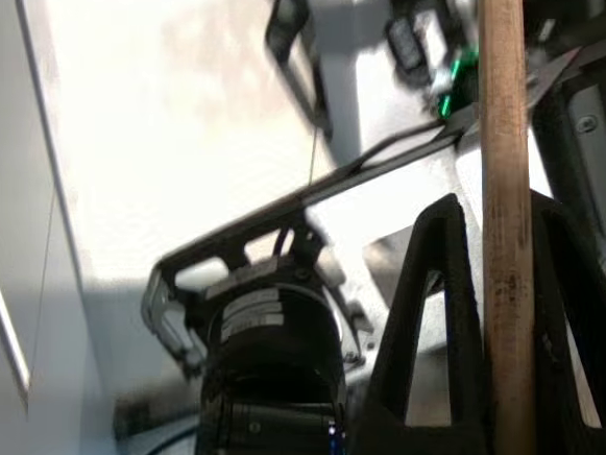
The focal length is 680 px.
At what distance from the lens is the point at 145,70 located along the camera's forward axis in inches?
37.50

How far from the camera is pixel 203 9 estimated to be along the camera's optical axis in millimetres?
911

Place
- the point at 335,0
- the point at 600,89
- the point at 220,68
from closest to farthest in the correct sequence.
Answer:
the point at 600,89
the point at 335,0
the point at 220,68

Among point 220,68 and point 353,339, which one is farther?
point 220,68

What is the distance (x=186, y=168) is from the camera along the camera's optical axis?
1.062 m

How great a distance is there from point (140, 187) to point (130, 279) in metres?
0.190

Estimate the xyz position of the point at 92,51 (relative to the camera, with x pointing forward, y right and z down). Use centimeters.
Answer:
(92.6, -26.1, -22.2)

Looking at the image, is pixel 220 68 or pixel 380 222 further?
pixel 220 68

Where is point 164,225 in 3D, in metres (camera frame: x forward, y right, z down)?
(1.127, -0.213, -0.001)

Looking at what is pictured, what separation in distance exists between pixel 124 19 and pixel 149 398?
0.784 metres

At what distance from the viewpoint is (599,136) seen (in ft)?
1.346

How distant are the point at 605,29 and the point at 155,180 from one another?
2.484ft

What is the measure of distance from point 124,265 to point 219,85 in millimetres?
361

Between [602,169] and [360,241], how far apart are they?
16.7cm

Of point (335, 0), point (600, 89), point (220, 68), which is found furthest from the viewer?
point (220, 68)

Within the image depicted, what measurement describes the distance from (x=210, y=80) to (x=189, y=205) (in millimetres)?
219

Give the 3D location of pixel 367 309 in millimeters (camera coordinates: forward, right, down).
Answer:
(464, 45, 56)

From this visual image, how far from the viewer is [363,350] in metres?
0.476

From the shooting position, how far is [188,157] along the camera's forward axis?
3.443 ft

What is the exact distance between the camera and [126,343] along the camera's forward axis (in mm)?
1290

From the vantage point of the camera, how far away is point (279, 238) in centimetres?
44.8

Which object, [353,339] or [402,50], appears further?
[402,50]

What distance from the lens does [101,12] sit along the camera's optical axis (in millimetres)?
895
